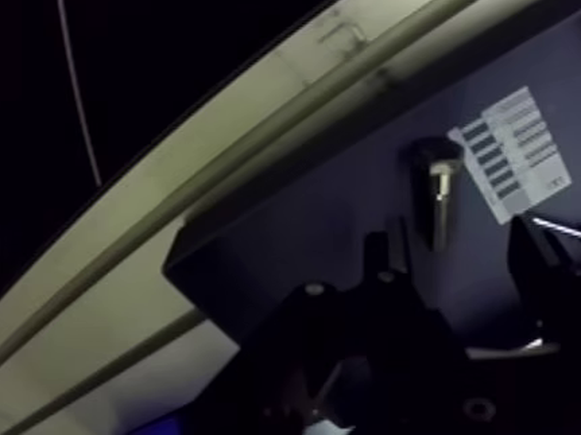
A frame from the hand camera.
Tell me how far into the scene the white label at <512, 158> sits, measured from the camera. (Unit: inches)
7.9 inches
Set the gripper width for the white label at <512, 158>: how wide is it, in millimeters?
36 millimeters
